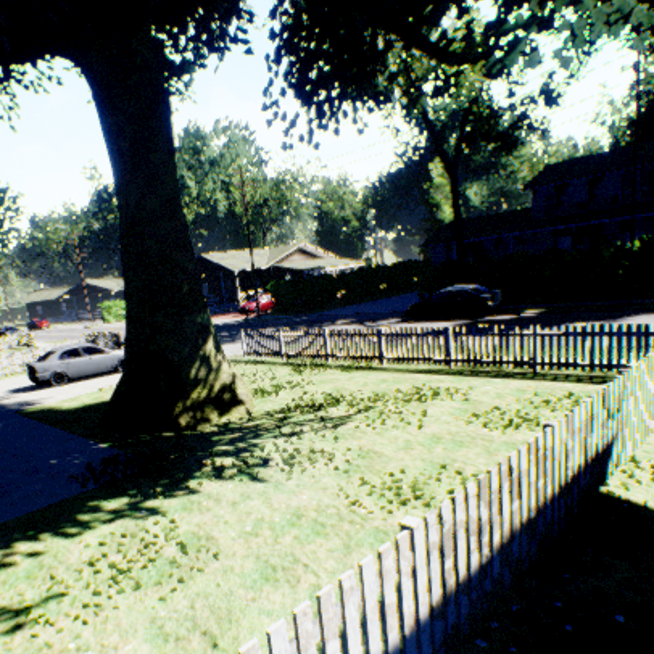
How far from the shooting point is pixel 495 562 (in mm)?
5140

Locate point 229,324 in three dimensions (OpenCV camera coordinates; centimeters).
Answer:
(-822, -8, 4249)

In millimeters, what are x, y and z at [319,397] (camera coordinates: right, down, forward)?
(-257, 2056, 14739)

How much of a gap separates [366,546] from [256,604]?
1.72 metres

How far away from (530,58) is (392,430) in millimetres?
9512

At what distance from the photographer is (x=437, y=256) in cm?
5703

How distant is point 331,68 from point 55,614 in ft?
48.7

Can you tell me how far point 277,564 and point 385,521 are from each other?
1757 millimetres

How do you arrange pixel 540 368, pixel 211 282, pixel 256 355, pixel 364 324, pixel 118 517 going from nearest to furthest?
pixel 118 517
pixel 540 368
pixel 256 355
pixel 364 324
pixel 211 282

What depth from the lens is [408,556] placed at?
13.0 feet

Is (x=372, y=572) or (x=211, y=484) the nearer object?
(x=372, y=572)

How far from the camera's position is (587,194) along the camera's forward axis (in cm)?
4782

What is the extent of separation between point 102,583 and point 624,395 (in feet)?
25.9

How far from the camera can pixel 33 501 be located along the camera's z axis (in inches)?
341

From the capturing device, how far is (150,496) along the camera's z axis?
8519mm

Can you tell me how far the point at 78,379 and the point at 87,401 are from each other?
611cm

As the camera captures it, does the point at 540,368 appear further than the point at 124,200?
Yes

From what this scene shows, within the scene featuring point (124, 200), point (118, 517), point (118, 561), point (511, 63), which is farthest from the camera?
point (511, 63)

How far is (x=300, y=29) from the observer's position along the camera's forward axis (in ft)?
48.4

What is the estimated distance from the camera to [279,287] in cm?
4445

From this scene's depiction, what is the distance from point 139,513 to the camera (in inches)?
311

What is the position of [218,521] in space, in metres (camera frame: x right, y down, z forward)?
(-1.67, 2.98, 7.44)

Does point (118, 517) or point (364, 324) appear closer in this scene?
point (118, 517)
